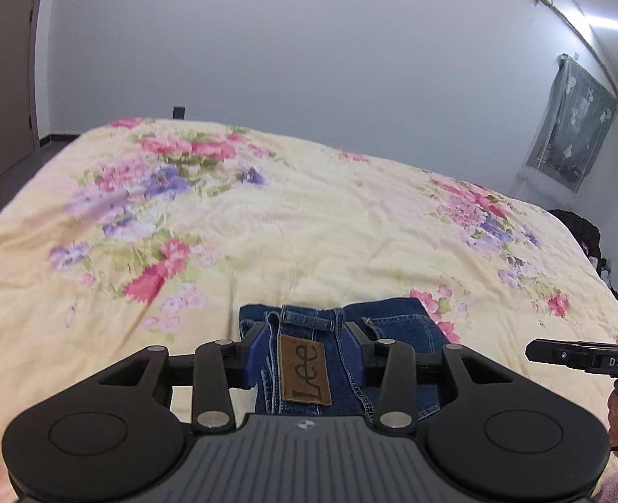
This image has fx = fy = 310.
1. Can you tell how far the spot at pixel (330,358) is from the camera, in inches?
Its depth is about 12.3 in.
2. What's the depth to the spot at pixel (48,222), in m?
Maybe 0.361 m.
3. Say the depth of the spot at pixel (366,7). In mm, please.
It's 1406 mm away.
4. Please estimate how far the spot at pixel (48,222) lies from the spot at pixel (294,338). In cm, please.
Just about 42.1 cm.
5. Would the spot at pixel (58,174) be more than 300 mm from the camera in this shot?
yes
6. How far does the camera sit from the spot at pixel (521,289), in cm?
I'd estimate 54.6 cm.
